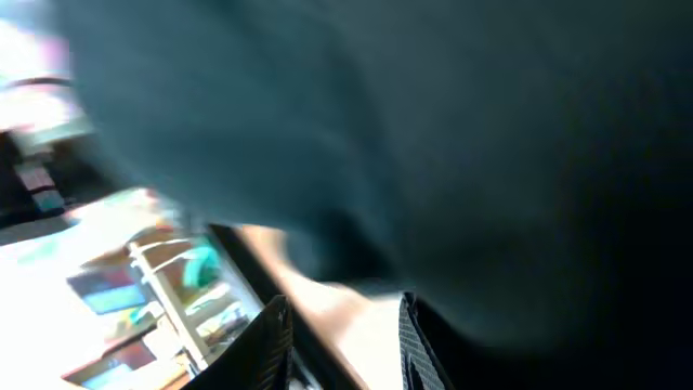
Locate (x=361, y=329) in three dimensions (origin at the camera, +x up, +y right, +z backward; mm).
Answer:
(-71, 9, -184)

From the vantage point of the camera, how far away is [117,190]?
334mm

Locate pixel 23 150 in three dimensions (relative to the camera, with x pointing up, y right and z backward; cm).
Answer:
(3.7, -27.7, -30.1)

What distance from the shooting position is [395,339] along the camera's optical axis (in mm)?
161

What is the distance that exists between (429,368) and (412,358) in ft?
0.053

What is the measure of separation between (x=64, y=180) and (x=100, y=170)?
2.8 centimetres

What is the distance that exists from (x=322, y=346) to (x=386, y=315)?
0.103 meters

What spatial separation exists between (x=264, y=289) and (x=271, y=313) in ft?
0.645

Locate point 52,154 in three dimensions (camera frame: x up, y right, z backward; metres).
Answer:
(0.034, -0.258, -0.309)

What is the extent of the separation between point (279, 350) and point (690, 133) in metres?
0.087

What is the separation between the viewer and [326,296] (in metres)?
0.197

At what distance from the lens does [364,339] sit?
18.7 cm

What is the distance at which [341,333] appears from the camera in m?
0.206

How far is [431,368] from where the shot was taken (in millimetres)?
64

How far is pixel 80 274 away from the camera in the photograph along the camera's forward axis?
1.478 meters

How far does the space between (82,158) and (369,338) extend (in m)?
0.306

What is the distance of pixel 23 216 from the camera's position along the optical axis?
29.2 cm

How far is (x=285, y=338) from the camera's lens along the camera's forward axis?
0.085 m
